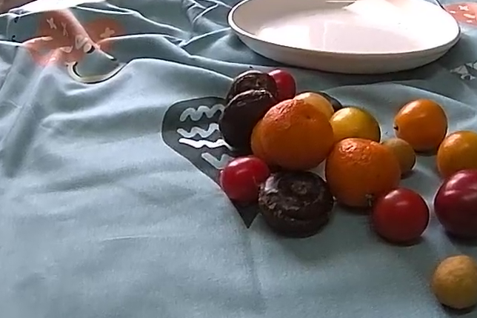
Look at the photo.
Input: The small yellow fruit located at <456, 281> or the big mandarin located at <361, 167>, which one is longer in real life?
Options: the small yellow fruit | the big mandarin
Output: the big mandarin
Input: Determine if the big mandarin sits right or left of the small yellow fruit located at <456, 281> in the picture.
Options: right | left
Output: left
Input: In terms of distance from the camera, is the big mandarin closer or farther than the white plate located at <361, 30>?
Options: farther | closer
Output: closer
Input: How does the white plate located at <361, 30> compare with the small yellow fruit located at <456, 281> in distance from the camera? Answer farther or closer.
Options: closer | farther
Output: farther
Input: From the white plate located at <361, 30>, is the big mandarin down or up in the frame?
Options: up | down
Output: down
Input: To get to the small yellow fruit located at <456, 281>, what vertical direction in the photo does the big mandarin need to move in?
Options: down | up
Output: down
